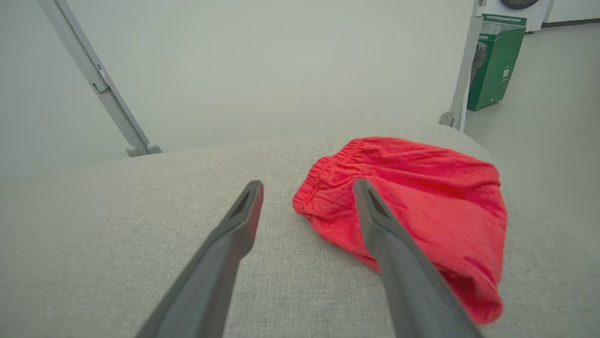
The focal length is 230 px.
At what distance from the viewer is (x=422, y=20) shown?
493 mm

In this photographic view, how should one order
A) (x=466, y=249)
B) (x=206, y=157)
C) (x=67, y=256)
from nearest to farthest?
(x=466, y=249) → (x=67, y=256) → (x=206, y=157)

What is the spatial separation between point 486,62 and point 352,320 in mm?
1272

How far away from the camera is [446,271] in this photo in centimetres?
14.0

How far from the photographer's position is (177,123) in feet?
2.335

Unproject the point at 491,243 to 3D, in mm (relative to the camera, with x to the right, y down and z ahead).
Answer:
(139, 55, 162)

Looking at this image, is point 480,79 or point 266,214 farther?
point 480,79

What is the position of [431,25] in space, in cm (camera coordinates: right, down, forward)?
(29.3, -30.9, 49.8)

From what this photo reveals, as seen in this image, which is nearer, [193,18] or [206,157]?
[206,157]

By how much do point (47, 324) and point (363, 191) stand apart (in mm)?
287

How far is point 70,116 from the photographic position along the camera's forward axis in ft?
2.304

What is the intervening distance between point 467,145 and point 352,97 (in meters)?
0.350

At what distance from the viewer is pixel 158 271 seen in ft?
0.687

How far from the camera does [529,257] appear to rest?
0.178 metres

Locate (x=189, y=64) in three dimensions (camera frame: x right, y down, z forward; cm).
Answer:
(-28.4, -26.7, 60.2)

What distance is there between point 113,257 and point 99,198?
0.444 feet

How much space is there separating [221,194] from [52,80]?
76.0 cm

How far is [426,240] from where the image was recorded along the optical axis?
0.148 m

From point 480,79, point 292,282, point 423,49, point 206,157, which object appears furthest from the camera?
point 480,79

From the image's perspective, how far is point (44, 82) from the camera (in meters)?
0.637

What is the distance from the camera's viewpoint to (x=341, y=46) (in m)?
0.541

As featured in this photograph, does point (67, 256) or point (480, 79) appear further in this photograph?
point (480, 79)

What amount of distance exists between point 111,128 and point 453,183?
90.7 centimetres
